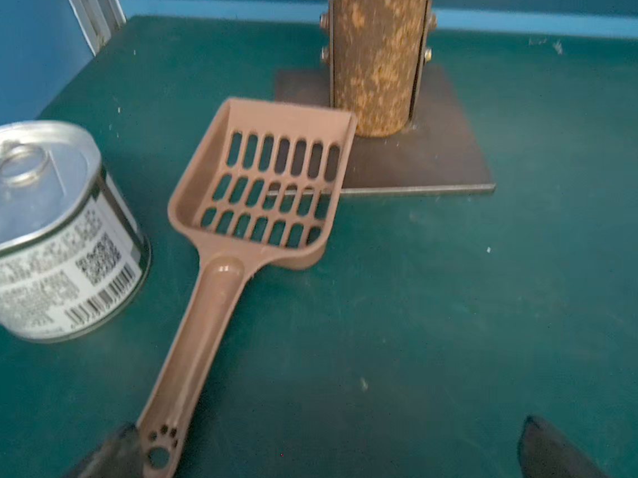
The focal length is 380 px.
### After a 1.8 inches push forward along its pointing axis, is the end effector still shy of the tin can at (14,226)?
yes

### What's the left-right separation from the fingertips to the tin can at (14,226)?
4.7 inches to the left

### From where this photo was taken, how far away is the brown slotted scoop at (260,190)?
~8.8 inches

### Sideways, where's the brown slotted scoop at (260,190) compared to the fingertips?
1.7 inches to the left

### To line the tool tip up with the tin can at (14,226), do you move up or down in the image?
up

